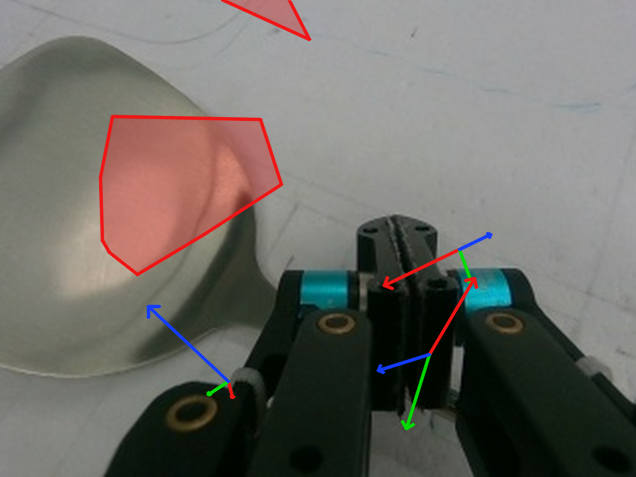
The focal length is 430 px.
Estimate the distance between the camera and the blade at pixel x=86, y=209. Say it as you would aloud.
Thirteen centimetres.
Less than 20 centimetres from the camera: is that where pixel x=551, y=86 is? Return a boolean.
True
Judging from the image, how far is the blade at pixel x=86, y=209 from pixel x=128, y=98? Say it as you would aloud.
Four centimetres.
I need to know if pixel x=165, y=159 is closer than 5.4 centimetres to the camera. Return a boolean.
False
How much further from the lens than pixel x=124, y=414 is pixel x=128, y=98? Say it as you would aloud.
Three centimetres.
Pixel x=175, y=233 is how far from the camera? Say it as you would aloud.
Twelve centimetres.
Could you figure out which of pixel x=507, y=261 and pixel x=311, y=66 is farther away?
Pixel x=311, y=66.
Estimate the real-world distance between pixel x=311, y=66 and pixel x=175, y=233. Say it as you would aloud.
Seven centimetres.
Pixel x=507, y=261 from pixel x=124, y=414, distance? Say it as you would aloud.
Ten centimetres.
